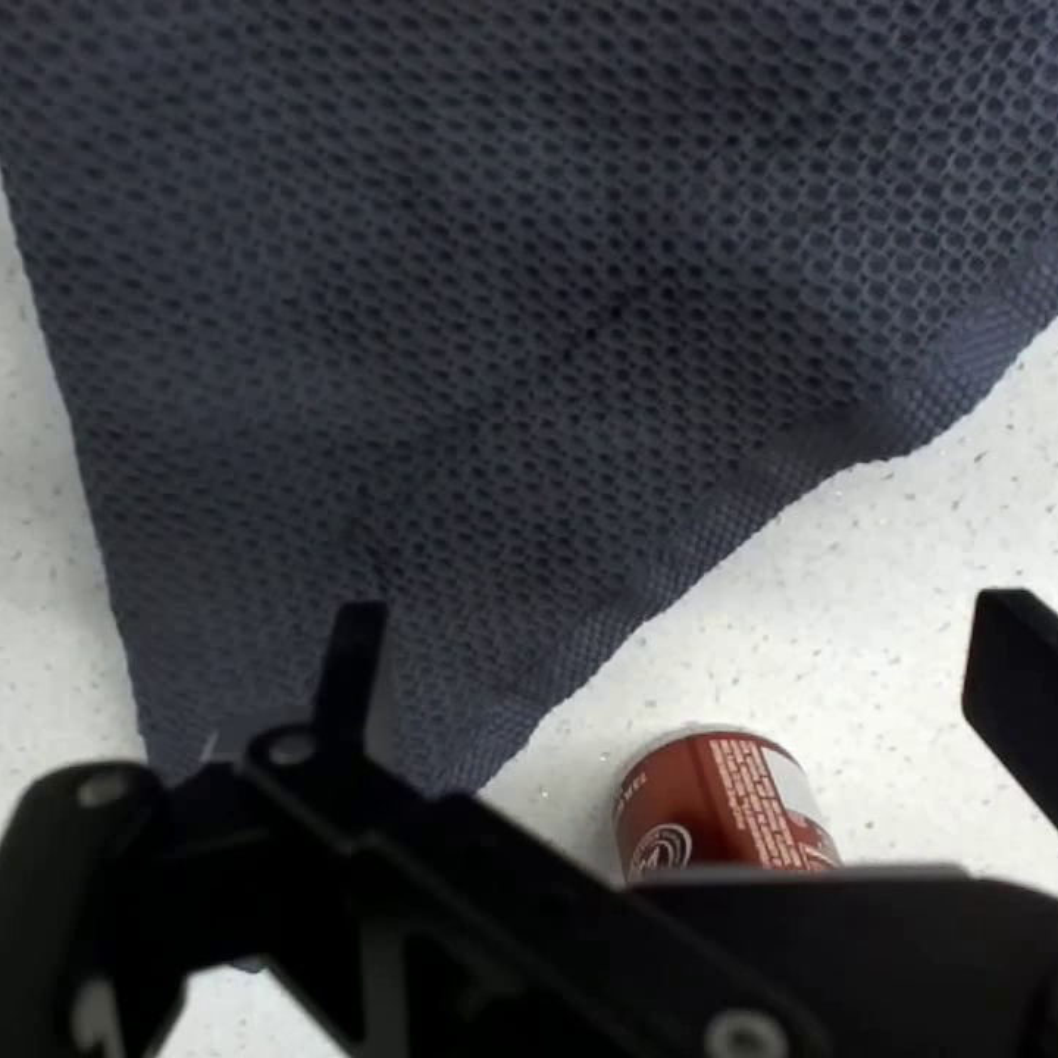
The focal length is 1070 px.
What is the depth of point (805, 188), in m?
0.218
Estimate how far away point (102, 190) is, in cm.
20.5
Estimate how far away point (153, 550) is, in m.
0.245
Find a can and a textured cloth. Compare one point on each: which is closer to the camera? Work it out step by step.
Can: at (713, 805), depth ≈ 27.4 cm
Textured cloth: at (517, 274), depth ≈ 23.2 cm
Comparison: 23.2 < 27.4
Closer to the camera: textured cloth
